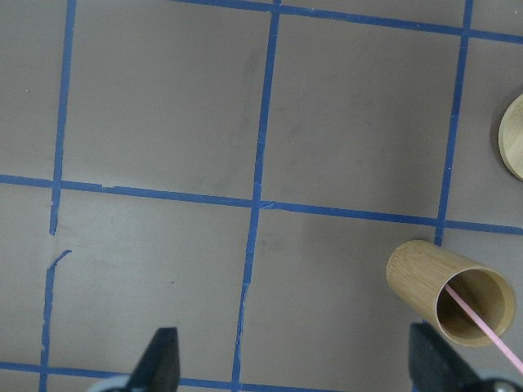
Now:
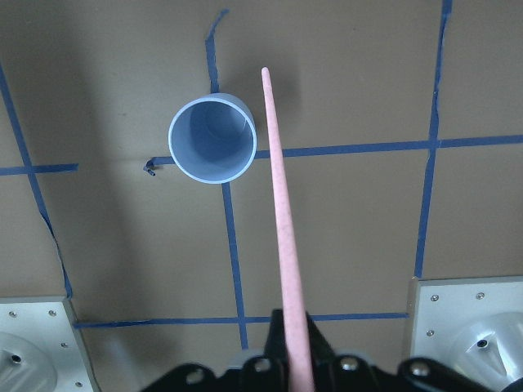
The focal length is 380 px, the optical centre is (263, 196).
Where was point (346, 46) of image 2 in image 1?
[165, 295]
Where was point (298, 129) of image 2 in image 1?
[117, 355]
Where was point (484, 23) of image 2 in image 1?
[275, 295]
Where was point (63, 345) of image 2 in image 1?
out of view
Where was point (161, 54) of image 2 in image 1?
[7, 274]
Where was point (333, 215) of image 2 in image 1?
out of view
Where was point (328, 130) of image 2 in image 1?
hidden
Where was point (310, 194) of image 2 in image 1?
out of view
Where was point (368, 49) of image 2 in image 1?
[183, 300]
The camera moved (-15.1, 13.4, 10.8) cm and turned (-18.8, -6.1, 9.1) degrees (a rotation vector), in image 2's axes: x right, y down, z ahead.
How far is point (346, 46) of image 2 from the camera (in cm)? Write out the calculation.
Same point in image 1: (165, 295)
Lens distortion: small
Without the rotation = (165, 295) rotated by (18.8, 6.1, -9.1) degrees = (216, 178)
Parallax in y = 178 - 46 = 132 px
Pixels from centre = 178 - 196 = -18 px
Depth = (focal length * move down - pixels from centre * move ahead) / parallax = (380 * 13.4 - (-18) * 10.8) / 132 = (5092 - (-194.4)) / 132 = 5286.4 / 132 = 40.0 cm
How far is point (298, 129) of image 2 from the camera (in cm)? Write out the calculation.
Same point in image 1: (117, 355)
Lens distortion: small
Without the rotation = (117, 355) rotated by (18.8, 6.1, -9.1) degrees = (186, 235)
Parallax in x = 186 - 298 = -112 px
Pixels from centre = 186 - 263 = -77 px
Depth = (focal length * move right - pixels from centre * move ahead) / parallax = (380 * (-15.1) - (-77) * 10.8) / (-112) = (-5738 - (-831.6)) / (-112) = -4906.4 / (-112) = 43.8 cm
